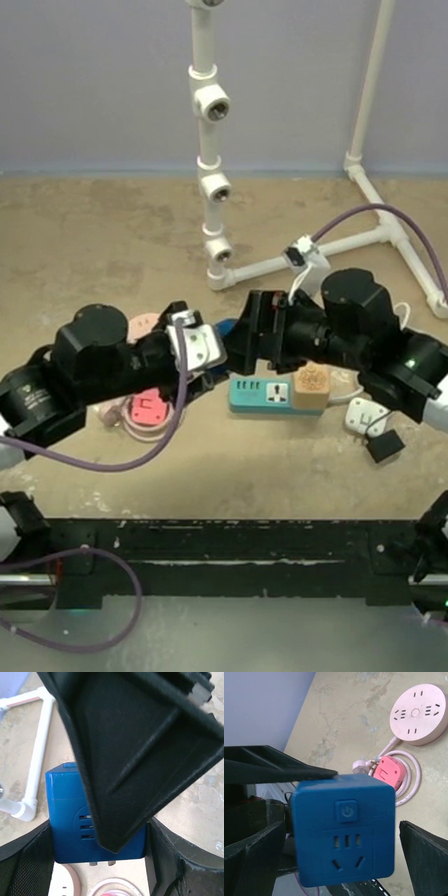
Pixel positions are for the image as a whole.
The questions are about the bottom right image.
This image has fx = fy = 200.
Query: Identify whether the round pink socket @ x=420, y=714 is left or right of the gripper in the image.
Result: right
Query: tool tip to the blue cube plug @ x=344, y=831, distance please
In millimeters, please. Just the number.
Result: 36
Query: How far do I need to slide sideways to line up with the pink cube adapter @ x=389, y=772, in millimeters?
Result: 83 to the right
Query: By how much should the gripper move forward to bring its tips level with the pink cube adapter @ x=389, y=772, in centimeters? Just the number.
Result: 18.8
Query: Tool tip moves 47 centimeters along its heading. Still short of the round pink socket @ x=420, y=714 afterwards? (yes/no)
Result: No
